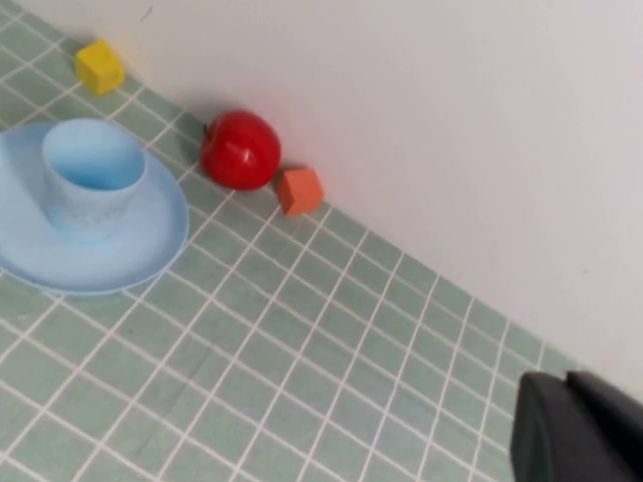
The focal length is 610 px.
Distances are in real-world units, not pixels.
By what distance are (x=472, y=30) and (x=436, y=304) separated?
0.311 m

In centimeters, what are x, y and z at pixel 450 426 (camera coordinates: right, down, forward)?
(13.6, 17.7, 60.4)

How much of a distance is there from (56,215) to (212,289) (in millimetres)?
149

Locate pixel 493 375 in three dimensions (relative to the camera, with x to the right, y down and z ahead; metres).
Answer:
(0.198, 0.140, 0.671)

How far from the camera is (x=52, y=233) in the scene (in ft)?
1.735

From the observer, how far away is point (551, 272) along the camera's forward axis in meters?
0.654

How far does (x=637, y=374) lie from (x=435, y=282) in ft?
0.846

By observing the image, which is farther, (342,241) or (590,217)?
(342,241)

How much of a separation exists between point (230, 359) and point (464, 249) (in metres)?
0.298

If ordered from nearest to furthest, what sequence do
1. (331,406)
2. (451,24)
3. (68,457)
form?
(68,457) → (451,24) → (331,406)

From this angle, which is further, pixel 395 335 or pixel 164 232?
pixel 395 335

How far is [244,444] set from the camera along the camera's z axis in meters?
0.499

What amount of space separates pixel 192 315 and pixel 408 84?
288 mm

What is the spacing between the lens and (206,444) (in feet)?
1.590

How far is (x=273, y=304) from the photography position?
1.942ft

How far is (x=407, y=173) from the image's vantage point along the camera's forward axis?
2.077 ft

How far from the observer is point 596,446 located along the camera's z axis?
0.085m

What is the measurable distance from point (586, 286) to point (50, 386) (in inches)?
20.69

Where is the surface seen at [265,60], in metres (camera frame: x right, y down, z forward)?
(-0.047, -0.186, 0.603)

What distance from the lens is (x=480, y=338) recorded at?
69.4cm

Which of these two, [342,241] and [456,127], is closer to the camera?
[456,127]

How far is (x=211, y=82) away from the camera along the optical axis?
65.1 centimetres

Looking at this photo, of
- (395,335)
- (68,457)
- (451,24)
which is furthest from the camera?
(395,335)
